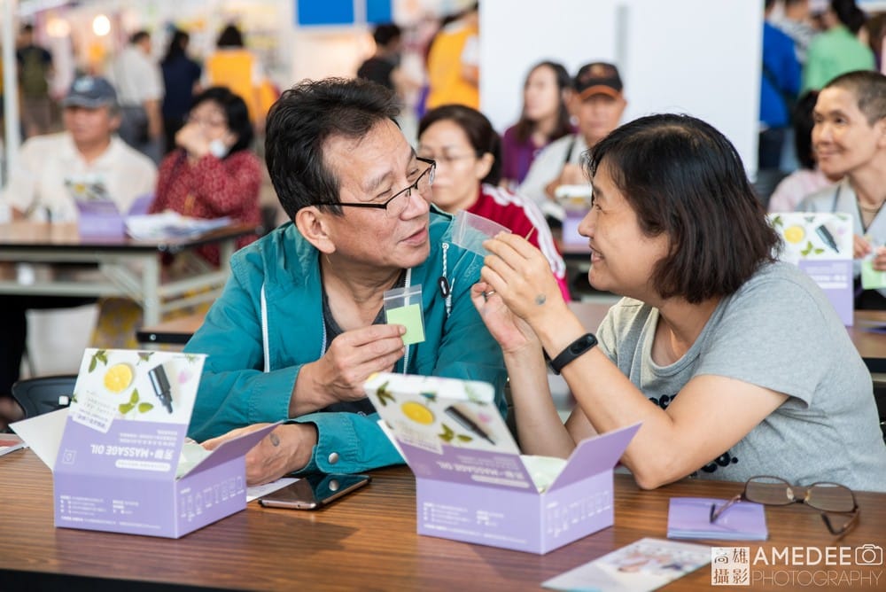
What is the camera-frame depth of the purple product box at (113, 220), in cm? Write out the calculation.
Edges: (75, 205), (151, 200)
Actual span across the view ≈ 32.8 cm
Span in pixels = √((151 - 75)² + (205 - 200)²) = 76 px
Focal length ≈ 1110 px
Distance = focal length · actual span / span in pixels = 1110 · 32.8 / 76 = 479.1 cm
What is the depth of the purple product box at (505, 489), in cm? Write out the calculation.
Edges: (402, 446), (637, 427)
Actual span across the view ≈ 30.0 cm
Span in pixels = √((637 - 402)² + (446 - 427)²) = 236 px
Distance = focal length · actual span / span in pixels = 1110 · 30.0 / 236 = 141.1 cm
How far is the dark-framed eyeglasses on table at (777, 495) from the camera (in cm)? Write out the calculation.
Edges: (713, 506), (858, 521)
Actual span across the view ≈ 20.5 cm
Span in pixels = √((858 - 713)² + (521 - 506)²) = 146 px
Distance = focal length · actual span / span in pixels = 1110 · 20.5 / 146 = 155.9 cm
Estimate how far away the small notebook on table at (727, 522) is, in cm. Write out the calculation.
Edges: (667, 518), (766, 520)
Actual span across the view ≈ 13.1 cm
Span in pixels = √((766 - 667)² + (520 - 518)²) = 99 px
Distance = focal length · actual span / span in pixels = 1110 · 13.1 / 99 = 146.9 cm
